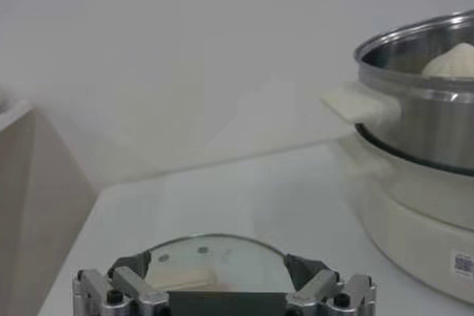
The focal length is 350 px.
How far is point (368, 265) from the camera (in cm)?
39.3
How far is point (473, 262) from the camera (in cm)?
29.1
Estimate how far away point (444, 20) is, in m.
0.399
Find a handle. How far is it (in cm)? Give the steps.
Position in the image: (363, 106)
Opposite edges: (323, 103), (399, 103)
Span in pixels = 399 - 323 = 76 px
True span: about 6.7 cm
Depth = focal length * true span / span in pixels = 350 * 6.7 / 76 = 30.9 cm
